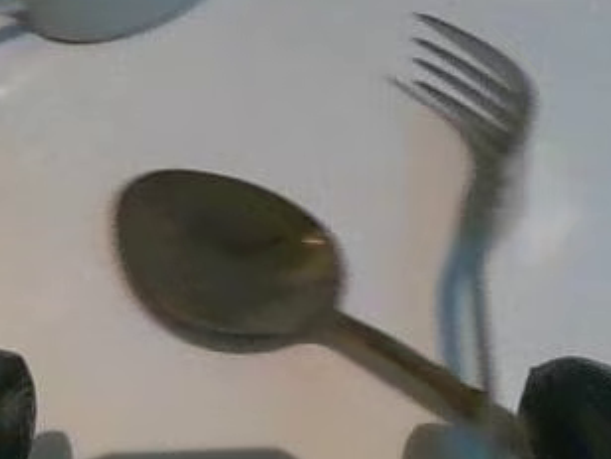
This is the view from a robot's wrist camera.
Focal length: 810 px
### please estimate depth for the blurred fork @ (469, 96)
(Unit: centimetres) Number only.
21.9

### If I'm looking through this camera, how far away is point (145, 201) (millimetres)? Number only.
203

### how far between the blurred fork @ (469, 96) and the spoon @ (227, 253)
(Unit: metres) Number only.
0.080

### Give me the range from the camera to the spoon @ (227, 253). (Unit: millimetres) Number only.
182

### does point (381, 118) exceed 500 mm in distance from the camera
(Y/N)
N

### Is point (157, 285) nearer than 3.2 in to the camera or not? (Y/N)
N

